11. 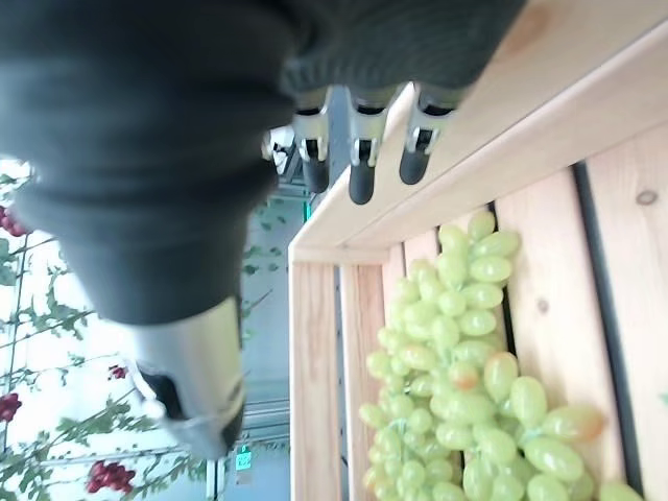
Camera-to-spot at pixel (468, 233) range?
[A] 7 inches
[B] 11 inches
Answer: B
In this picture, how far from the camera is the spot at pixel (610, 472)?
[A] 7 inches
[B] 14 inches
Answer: A
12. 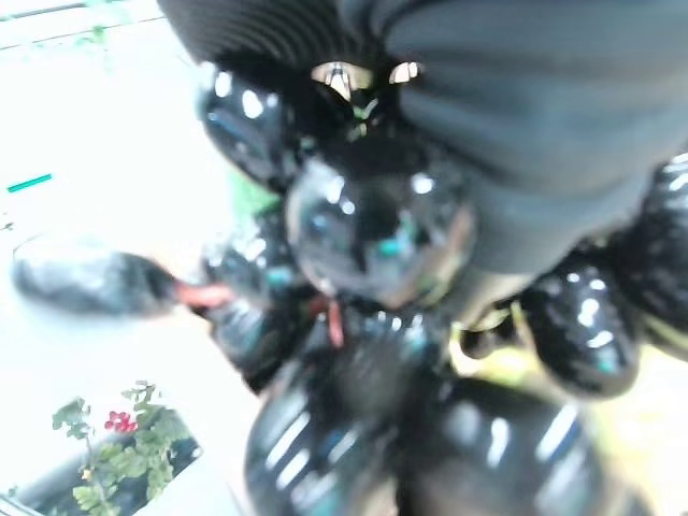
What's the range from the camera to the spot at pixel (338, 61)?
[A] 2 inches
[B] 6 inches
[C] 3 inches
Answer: C
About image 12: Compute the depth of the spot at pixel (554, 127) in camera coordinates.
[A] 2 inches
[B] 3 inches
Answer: A
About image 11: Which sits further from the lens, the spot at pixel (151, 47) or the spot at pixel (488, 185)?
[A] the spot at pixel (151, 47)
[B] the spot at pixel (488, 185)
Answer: B
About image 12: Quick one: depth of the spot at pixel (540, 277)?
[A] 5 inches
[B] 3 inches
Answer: B
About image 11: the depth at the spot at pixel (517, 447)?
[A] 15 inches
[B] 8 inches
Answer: B
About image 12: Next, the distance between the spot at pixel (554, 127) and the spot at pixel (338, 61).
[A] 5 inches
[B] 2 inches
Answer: B
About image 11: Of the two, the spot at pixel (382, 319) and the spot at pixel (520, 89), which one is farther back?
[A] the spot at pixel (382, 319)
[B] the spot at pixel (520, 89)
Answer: A
